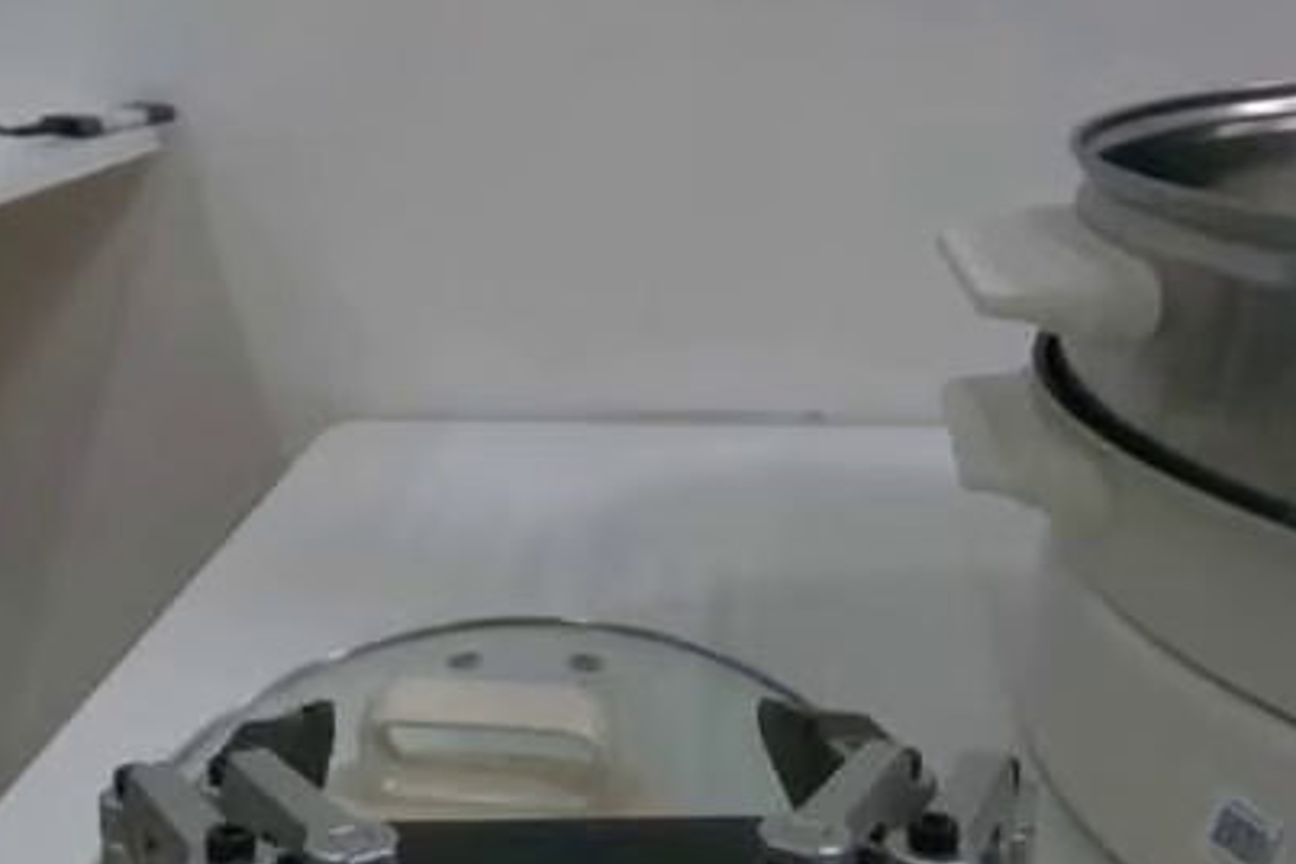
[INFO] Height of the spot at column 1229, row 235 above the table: 21cm.
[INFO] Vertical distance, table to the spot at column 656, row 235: 12cm.
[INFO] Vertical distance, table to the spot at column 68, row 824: 0cm.
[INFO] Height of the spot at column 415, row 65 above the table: 23cm.
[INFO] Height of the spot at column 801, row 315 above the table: 7cm.
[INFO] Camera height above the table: 29cm.
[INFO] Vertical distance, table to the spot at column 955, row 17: 23cm.
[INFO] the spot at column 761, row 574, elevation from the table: 0cm.
